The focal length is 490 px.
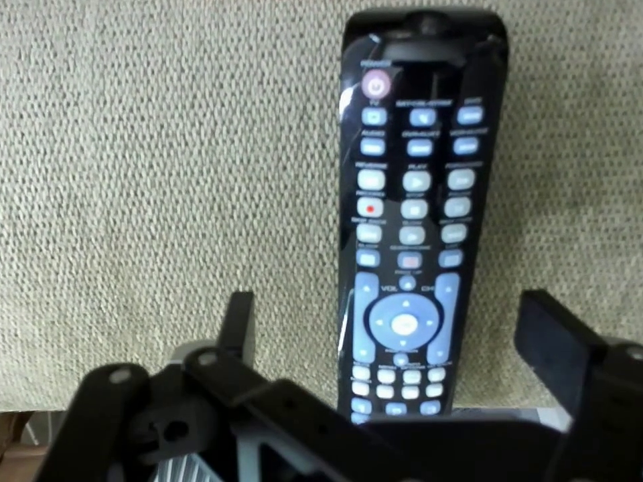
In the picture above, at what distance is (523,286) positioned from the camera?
20.1cm

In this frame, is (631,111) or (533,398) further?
(533,398)

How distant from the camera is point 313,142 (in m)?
0.185

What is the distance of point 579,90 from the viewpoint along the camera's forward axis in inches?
7.16

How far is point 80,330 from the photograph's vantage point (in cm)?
21.5

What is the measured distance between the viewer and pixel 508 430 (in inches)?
3.73

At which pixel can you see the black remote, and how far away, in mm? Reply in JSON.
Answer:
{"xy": [409, 221], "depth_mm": 155}

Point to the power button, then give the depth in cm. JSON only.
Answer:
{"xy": [376, 84], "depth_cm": 13.4}

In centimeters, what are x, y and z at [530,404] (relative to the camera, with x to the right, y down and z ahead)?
(10.2, 8.1, 24.7)

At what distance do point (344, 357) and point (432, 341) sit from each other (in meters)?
0.033

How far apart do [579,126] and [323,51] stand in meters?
0.097

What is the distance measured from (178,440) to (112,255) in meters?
0.110

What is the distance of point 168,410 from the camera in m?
0.108

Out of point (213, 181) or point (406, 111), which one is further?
point (213, 181)

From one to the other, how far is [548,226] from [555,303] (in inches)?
2.14

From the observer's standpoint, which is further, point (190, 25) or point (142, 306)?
point (142, 306)

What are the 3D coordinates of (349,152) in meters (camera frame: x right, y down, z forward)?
(0.008, -0.026, 0.145)

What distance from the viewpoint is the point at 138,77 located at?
186 mm

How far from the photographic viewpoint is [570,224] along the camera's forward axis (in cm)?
19.3
